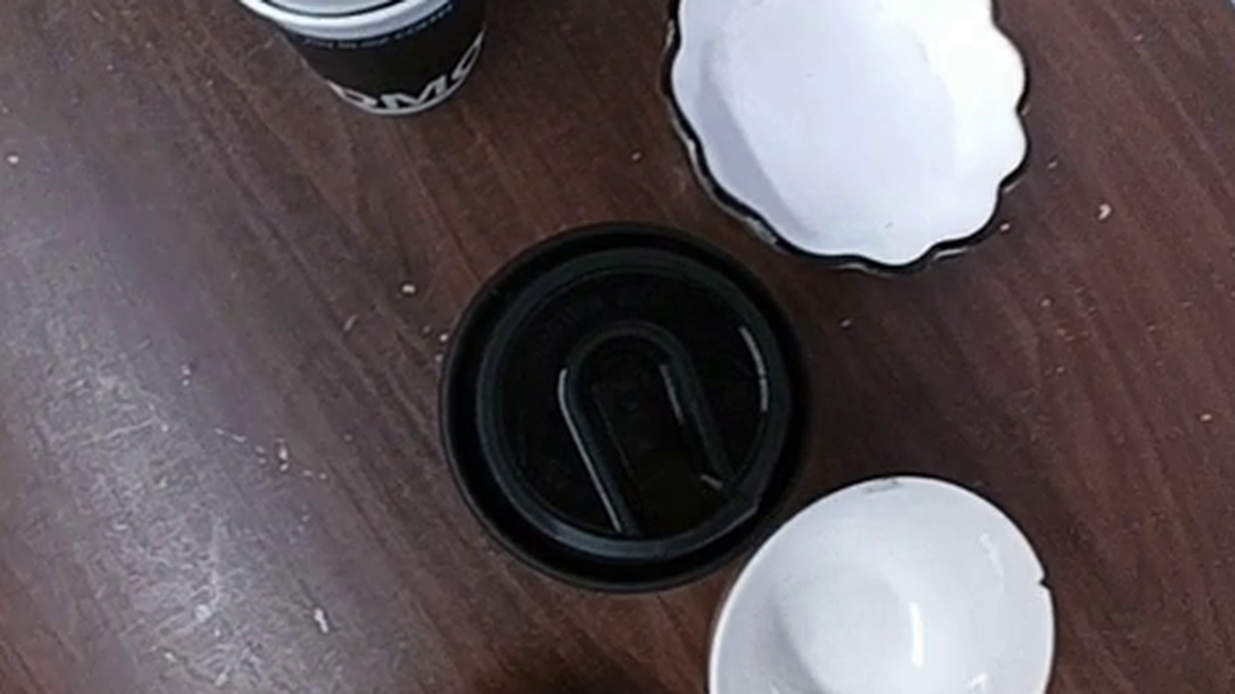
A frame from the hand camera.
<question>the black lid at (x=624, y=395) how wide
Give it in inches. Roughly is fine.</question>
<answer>It's about 3 in across.</answer>
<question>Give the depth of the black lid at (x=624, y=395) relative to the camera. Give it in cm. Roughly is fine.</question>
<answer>Somewhere near 20 cm.</answer>
